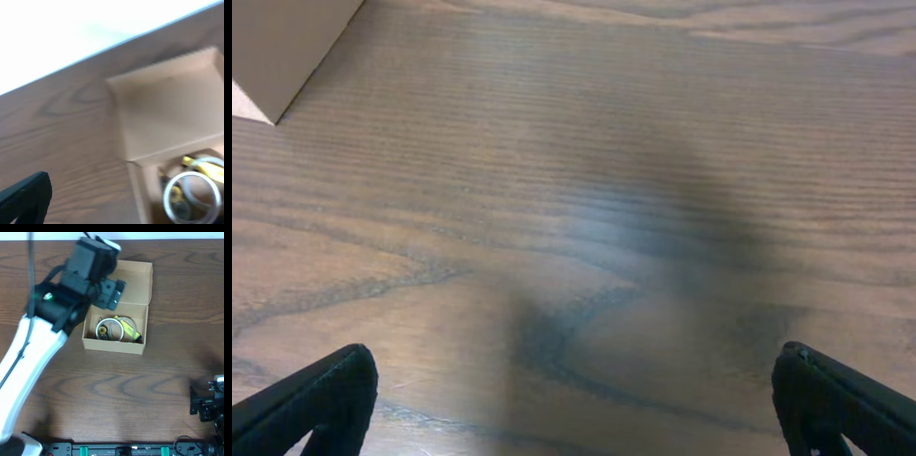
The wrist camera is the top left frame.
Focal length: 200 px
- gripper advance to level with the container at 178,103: 24.2 centimetres.
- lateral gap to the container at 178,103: 6.0 centimetres to the right.
